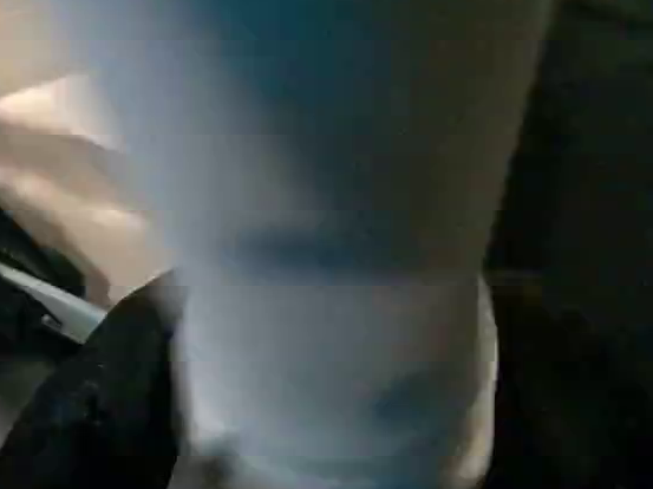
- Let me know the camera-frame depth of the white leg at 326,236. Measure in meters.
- 0.047 m
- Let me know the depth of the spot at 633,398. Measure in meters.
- 0.063 m
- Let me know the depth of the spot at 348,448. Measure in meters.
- 0.066 m
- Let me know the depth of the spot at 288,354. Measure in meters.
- 0.058 m
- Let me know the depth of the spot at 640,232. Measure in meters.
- 0.158 m
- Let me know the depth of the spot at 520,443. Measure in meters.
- 0.069 m
